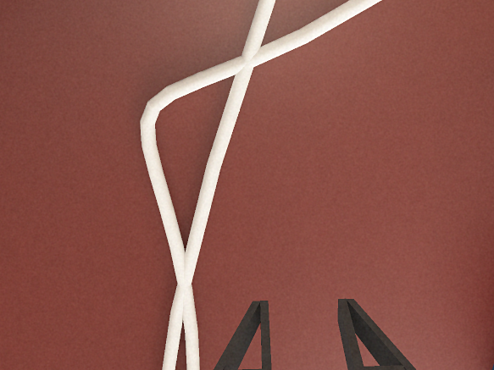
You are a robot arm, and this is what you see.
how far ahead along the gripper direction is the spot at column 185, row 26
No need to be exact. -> 7 centimetres.
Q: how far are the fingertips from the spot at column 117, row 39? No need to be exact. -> 10 centimetres.
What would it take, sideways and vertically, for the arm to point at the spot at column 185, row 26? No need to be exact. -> 3 centimetres to the left, then 5 centimetres up.
